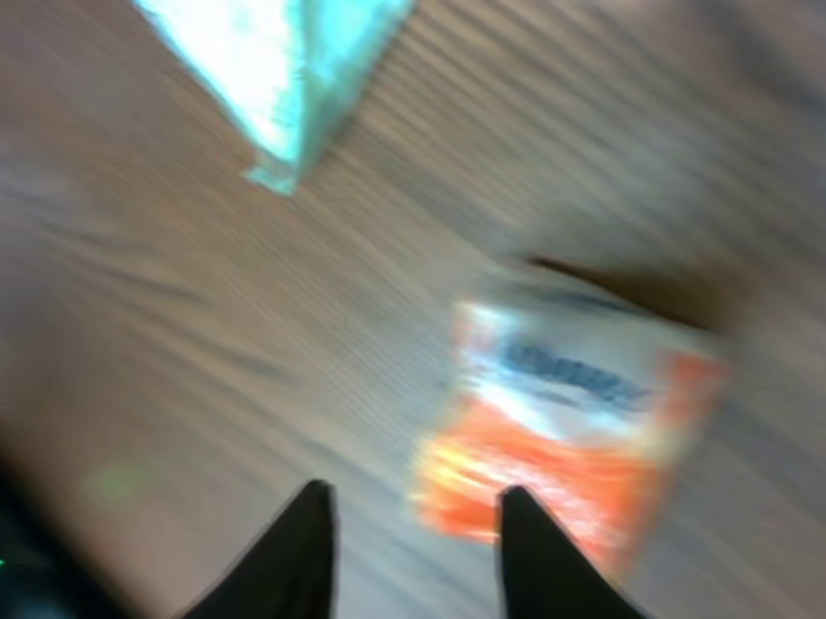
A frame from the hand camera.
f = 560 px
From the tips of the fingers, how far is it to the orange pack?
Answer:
~0.045 m
